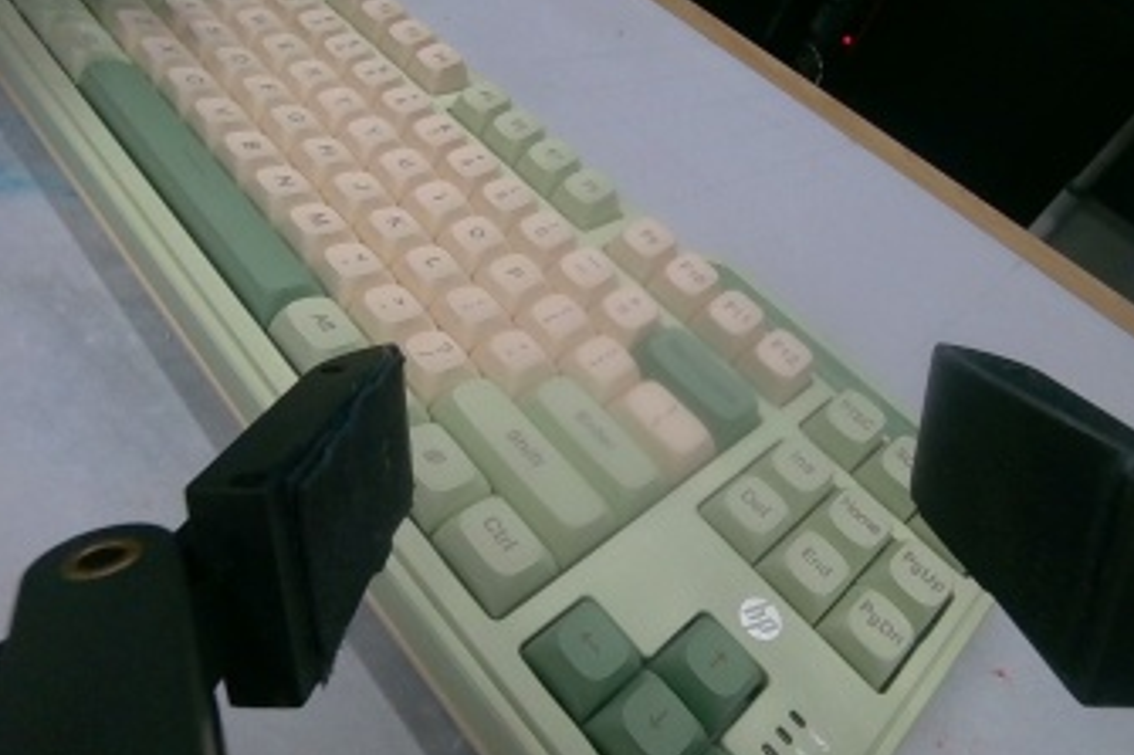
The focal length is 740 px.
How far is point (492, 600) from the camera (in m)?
0.151
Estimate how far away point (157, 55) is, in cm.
23.2
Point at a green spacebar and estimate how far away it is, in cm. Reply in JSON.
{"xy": [258, 265], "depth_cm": 18.7}
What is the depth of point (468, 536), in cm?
15.3
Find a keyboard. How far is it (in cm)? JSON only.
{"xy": [671, 597], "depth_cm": 16.3}
